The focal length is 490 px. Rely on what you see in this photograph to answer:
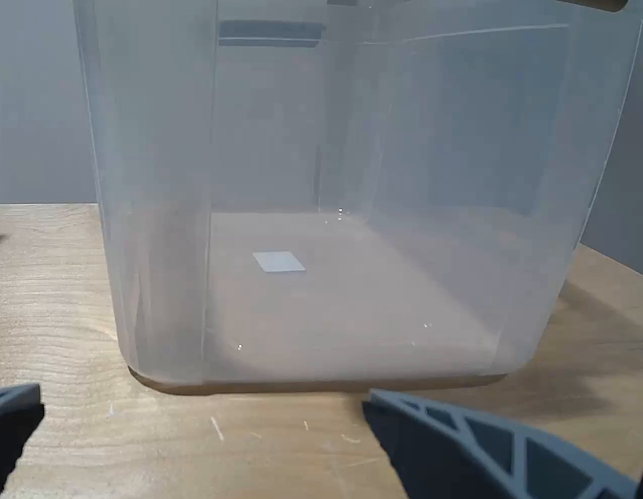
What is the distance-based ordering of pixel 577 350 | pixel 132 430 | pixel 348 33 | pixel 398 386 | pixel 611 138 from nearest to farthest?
pixel 348 33
pixel 132 430
pixel 611 138
pixel 398 386
pixel 577 350

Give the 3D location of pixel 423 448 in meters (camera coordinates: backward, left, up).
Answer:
(-0.097, -0.020, -0.038)

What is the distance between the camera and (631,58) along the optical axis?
0.217 m

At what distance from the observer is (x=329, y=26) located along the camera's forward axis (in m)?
0.172

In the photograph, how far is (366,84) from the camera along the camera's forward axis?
0.186 meters

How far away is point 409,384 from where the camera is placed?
0.860ft

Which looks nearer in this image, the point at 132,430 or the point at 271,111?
the point at 271,111

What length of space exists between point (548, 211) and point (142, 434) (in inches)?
8.19

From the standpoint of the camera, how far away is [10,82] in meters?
1.294

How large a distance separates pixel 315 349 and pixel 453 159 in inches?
4.09

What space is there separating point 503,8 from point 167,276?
16.8 cm

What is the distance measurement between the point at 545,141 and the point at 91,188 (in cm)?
150.4

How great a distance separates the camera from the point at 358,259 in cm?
22.0

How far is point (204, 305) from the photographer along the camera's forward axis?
0.211 m

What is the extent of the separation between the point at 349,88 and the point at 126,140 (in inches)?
3.39

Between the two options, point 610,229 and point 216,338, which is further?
point 610,229

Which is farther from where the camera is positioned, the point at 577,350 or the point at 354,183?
the point at 577,350

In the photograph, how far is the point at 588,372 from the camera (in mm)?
296

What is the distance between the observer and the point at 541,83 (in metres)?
0.207

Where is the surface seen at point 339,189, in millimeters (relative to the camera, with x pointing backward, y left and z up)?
(-203, -8, 24)

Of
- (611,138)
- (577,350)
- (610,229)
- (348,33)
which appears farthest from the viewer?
(610,229)

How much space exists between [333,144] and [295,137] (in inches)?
0.60

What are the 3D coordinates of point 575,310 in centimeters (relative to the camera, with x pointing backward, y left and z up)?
(-37.8, -18.7, -4.4)
